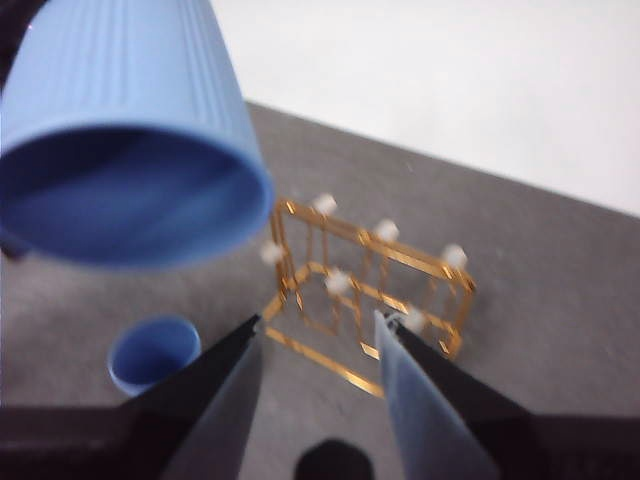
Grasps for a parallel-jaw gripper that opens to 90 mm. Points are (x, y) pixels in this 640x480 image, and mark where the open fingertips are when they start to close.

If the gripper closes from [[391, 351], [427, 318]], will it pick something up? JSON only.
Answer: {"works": true}

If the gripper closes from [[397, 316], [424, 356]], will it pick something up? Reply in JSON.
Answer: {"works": true}

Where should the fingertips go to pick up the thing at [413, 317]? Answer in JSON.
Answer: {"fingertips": [[389, 329], [430, 340]]}

